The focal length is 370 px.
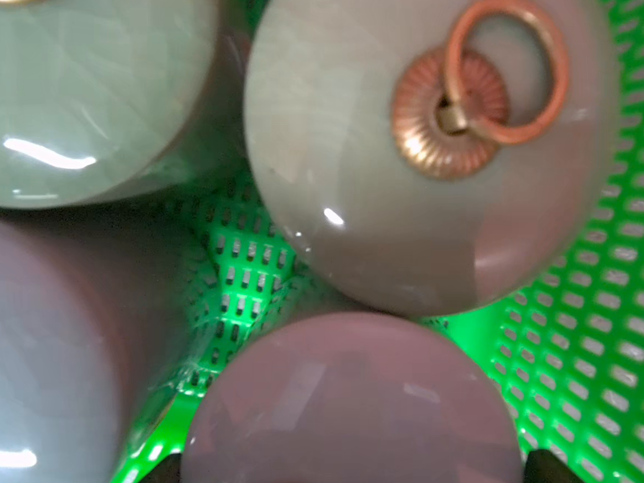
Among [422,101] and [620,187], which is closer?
[422,101]

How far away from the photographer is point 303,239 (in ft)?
0.280

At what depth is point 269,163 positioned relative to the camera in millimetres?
83

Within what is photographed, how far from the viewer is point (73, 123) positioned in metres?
0.080

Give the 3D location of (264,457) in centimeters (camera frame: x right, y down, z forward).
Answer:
(-1.1, 4.0, 7.3)

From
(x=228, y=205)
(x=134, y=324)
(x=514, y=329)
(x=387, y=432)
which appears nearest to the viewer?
(x=387, y=432)

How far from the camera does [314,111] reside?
78mm

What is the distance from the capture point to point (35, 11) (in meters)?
0.075

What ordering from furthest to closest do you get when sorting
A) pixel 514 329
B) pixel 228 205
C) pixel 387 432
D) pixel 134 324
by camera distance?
pixel 228 205, pixel 514 329, pixel 134 324, pixel 387 432

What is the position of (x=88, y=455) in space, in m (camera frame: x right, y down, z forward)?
(-0.054, 0.046, 0.089)

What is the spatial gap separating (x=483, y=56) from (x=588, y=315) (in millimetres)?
92

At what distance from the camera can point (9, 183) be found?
0.083 m

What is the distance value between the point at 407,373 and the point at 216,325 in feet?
0.384

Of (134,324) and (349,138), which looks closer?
(349,138)

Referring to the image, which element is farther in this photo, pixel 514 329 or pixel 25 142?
pixel 514 329

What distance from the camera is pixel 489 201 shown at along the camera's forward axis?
0.077 metres

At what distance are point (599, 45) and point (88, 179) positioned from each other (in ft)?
0.373

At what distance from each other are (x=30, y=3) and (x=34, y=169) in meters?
0.028

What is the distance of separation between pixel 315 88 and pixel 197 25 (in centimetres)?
2.8

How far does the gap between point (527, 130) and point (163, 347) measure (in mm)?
107

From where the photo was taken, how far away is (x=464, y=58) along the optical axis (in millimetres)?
70

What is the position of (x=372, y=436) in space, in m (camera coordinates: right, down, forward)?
(0.010, 0.036, 0.071)

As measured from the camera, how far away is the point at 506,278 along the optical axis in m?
0.083
